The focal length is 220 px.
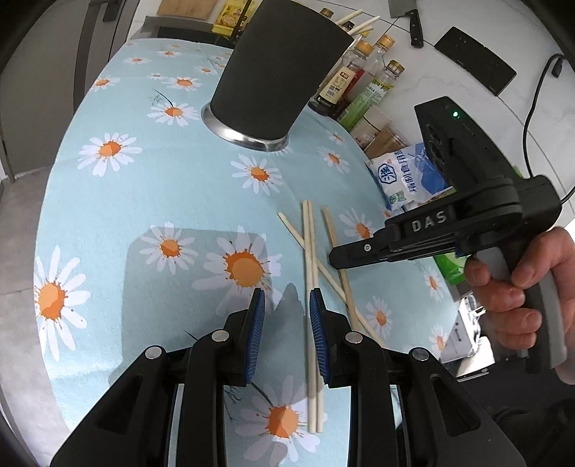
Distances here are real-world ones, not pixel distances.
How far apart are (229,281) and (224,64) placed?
49.3cm

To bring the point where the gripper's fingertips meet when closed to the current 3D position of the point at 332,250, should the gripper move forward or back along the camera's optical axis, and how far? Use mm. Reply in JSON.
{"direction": "forward", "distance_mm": 56}

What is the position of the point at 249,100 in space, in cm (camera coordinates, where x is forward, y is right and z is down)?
(18.8, -3.9, -14.0)

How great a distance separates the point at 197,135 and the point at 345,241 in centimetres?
18.8

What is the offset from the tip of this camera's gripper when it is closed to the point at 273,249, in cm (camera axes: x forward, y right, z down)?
(3.9, -1.1, -2.8)

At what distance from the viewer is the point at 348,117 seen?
0.409 meters

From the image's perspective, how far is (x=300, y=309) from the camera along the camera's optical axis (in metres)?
0.153

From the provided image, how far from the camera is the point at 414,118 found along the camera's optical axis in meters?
0.355

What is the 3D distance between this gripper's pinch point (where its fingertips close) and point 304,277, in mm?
42

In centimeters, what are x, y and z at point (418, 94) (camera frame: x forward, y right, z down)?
(32.8, 27.1, -30.4)

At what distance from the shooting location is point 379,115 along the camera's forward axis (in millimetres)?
350

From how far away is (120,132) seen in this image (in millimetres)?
148

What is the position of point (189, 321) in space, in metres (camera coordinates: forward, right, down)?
(0.111, -0.057, 0.046)

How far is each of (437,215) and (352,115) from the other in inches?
15.74

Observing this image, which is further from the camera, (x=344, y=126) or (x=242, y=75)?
(x=344, y=126)

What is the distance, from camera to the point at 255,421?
95mm

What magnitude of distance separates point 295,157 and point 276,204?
0.319ft

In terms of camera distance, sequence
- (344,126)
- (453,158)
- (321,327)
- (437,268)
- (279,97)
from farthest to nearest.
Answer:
(344,126) > (437,268) > (279,97) > (453,158) > (321,327)

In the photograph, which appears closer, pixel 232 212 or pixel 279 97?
pixel 232 212

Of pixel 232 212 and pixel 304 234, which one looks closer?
pixel 232 212

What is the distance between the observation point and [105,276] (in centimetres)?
9.6

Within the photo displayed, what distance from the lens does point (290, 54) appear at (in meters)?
0.148

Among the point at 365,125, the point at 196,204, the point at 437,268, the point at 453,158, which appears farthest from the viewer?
the point at 365,125

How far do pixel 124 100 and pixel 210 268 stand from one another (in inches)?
9.43

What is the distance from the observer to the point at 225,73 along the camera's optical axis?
181 millimetres

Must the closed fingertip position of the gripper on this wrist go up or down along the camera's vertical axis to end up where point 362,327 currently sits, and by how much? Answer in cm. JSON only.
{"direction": "down", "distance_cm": 3.8}

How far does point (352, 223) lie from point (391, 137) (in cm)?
22.9
